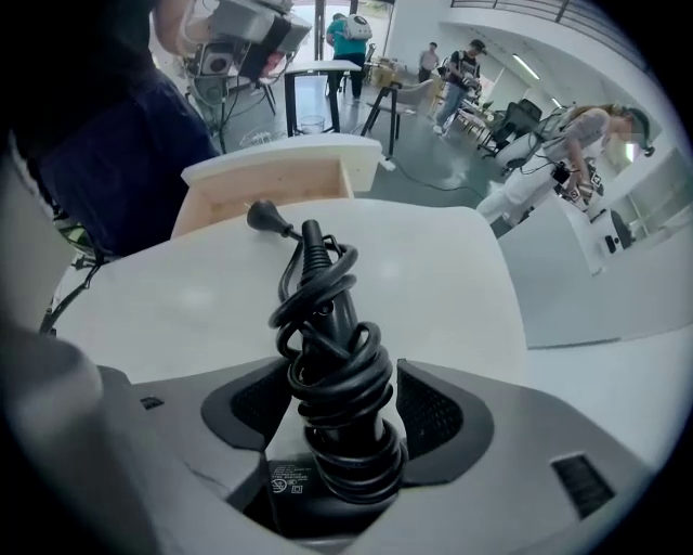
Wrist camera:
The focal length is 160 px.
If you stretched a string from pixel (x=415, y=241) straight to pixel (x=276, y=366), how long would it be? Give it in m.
Looks like 0.154 meters.
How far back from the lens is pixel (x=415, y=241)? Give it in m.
It's about 0.150 meters away.
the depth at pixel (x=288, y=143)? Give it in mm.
It's 243 millimeters away.
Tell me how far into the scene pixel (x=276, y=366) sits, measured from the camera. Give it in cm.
Looks like 8.5 centimeters.
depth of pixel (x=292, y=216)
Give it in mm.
150 millimeters from the camera.
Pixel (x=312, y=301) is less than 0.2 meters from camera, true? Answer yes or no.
yes
